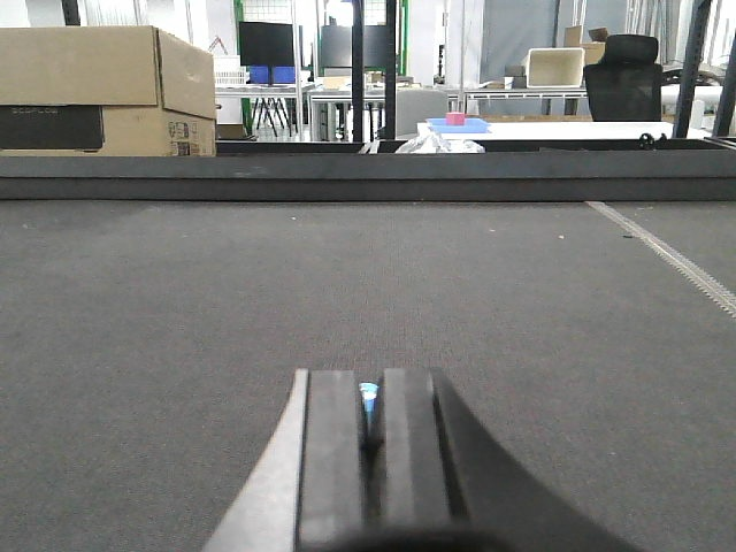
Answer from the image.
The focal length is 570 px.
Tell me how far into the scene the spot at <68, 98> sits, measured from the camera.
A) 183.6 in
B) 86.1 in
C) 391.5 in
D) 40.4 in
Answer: D
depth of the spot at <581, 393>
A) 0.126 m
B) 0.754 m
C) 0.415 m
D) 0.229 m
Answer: C
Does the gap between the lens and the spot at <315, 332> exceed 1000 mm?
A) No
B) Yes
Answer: A
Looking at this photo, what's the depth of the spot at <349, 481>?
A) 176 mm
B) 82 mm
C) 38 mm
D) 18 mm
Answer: B
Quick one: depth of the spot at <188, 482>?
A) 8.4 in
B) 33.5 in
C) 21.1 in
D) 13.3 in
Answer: D
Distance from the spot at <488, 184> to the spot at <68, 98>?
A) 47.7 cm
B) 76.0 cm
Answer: B
